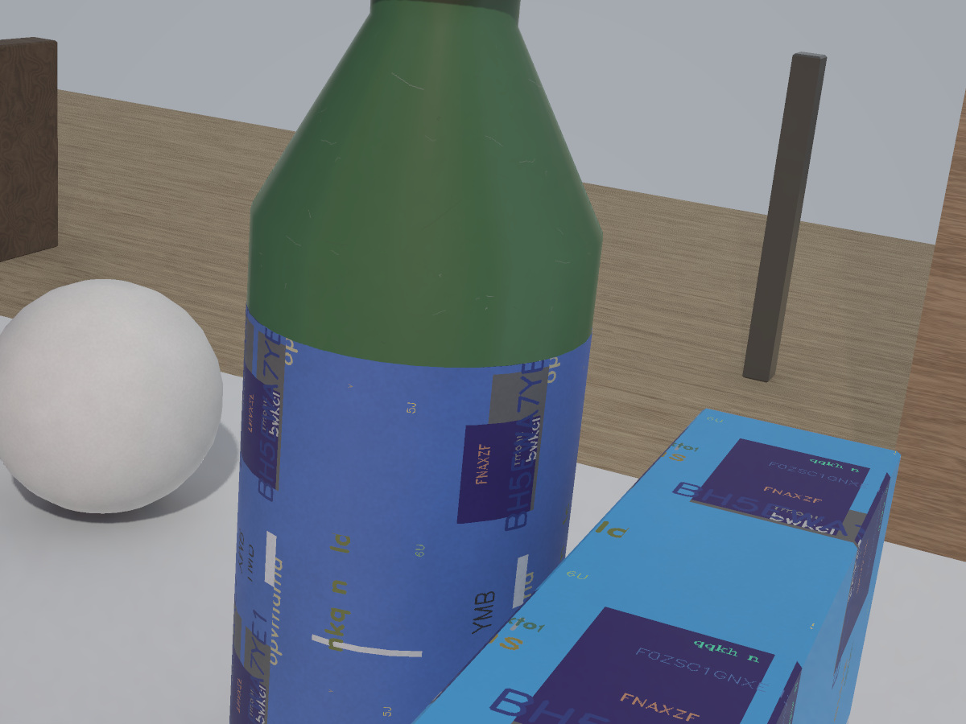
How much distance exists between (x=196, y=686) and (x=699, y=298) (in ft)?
11.359

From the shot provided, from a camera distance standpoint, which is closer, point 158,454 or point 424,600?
point 424,600

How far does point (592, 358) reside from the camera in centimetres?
317.2

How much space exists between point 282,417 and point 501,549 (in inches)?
1.77

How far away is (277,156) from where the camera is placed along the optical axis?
4993 millimetres

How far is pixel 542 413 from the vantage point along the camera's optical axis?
0.824 feet

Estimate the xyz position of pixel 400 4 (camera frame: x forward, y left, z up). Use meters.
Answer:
(0.241, 0.014, 0.060)

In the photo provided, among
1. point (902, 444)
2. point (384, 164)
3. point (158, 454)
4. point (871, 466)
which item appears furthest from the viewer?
point (902, 444)

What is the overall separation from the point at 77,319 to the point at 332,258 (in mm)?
173

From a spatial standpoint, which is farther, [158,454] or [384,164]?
[158,454]

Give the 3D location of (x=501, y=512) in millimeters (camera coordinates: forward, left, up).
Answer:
(252, -3, -26)

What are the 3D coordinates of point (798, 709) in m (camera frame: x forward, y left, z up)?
(0.194, -0.042, -0.047)

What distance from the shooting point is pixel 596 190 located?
493.7 cm

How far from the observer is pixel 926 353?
2.049 meters

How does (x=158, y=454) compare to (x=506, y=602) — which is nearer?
(x=506, y=602)

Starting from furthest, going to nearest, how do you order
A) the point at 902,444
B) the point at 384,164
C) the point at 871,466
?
1. the point at 902,444
2. the point at 871,466
3. the point at 384,164

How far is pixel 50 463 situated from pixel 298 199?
0.175 m

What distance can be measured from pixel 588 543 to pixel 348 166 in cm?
7.4

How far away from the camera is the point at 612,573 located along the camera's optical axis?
207 millimetres

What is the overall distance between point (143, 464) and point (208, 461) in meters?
0.069

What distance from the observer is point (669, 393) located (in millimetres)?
2994

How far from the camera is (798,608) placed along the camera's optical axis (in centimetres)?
20.2

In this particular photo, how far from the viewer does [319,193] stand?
0.786ft
